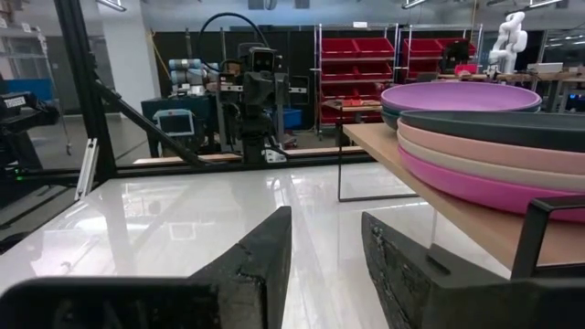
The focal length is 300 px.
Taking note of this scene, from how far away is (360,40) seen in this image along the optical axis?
3.63m

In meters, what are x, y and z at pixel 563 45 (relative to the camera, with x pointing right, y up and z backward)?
(4.058, 1.813, -4.409)

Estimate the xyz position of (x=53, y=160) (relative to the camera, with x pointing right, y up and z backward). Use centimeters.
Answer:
(-273.9, 6.2, -333.7)

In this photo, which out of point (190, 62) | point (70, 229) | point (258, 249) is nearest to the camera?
point (258, 249)

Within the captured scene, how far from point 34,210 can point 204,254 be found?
292.3 centimetres

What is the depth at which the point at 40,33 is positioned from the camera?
3393mm

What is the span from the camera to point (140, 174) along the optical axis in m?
0.71

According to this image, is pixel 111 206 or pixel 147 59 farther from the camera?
pixel 147 59

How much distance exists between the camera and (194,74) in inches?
98.65

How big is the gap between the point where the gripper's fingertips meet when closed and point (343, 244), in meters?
0.34

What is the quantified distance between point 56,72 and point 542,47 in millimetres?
6754

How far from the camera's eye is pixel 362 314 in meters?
0.30

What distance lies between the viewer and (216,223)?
0.49 m

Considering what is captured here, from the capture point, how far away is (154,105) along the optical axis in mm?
2444

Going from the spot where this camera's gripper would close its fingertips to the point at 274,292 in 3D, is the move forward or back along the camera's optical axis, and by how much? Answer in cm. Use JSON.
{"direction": "back", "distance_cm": 3.8}

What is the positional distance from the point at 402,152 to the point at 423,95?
0.23m

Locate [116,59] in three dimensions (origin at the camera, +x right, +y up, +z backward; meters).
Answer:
(-2.559, 1.531, -4.235)

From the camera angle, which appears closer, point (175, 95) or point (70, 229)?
point (70, 229)

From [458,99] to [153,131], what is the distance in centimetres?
61.6

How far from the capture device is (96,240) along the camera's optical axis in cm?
44.5

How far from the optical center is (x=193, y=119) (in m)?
2.47

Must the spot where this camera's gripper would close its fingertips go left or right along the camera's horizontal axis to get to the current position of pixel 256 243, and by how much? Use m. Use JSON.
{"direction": "left", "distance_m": 0.020}

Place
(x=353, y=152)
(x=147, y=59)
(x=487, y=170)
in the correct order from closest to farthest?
1. (x=487, y=170)
2. (x=353, y=152)
3. (x=147, y=59)

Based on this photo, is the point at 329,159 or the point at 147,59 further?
the point at 147,59

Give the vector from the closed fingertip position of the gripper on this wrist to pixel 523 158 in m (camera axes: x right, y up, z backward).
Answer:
(0.112, 0.022, -0.048)

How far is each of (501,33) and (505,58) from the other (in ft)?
0.81

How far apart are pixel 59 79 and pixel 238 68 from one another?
13.458ft
